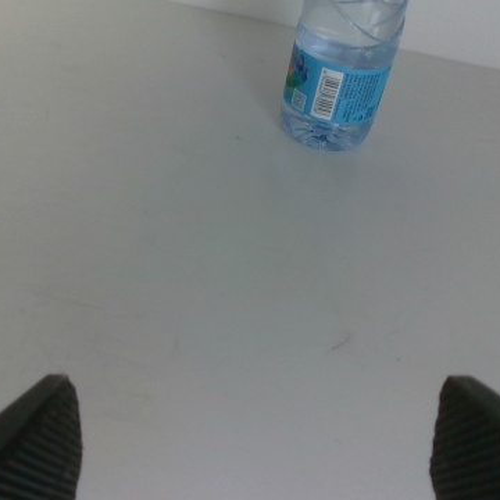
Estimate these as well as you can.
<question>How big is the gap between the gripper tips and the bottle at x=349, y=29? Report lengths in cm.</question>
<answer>Around 31.2 centimetres, I'd say.</answer>
